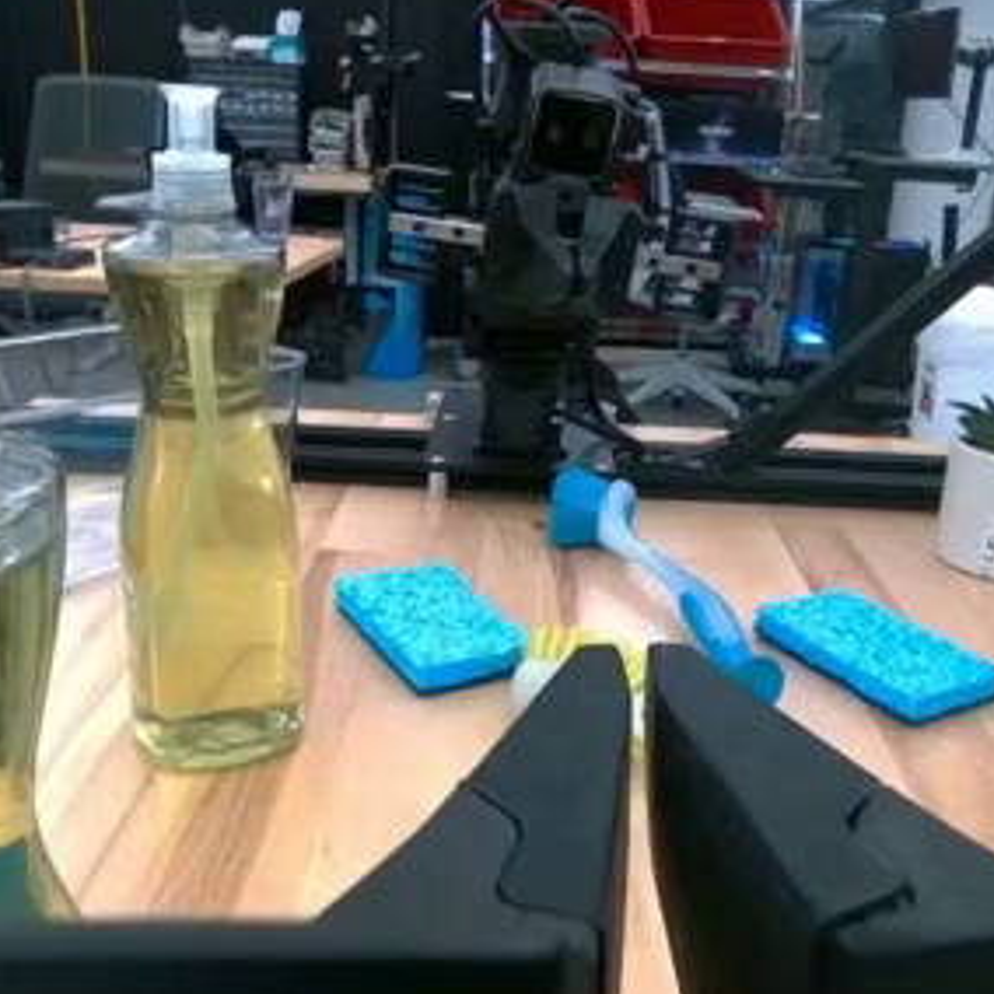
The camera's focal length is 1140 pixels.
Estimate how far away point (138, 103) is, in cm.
354.2
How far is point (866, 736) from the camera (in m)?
0.485
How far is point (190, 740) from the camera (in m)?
0.428
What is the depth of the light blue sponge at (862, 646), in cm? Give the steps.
Actual span ≈ 10.6 cm
Endpoints: (779, 603), (974, 704)
Span in the image = √((974 - 779)² + (704 - 603)²) = 220 px
Depth = focal length × actual span / span in the image = 1140 × 10.6 / 220 = 54.9 cm
